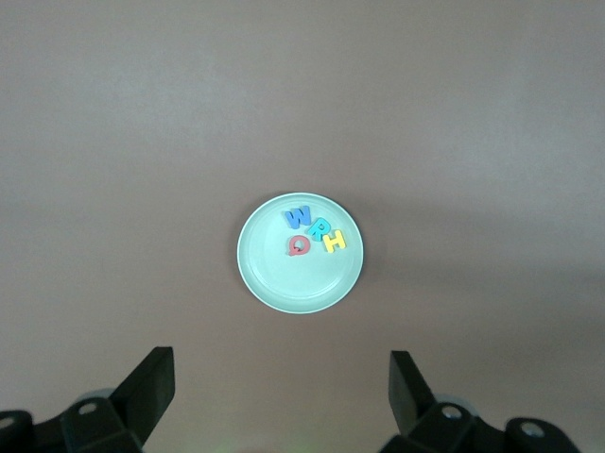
the point at <479, 101> z-depth ... 56.4 cm
distance the point at <479, 101> to the point at <24, 188> ... 72.1 cm
sensor-to-point at <24, 188> distance ... 56.6 cm
measured distance the point at <184, 24> to the point at <418, 65> ... 34.9 cm
the point at <180, 46> range from camera ... 53.2 cm
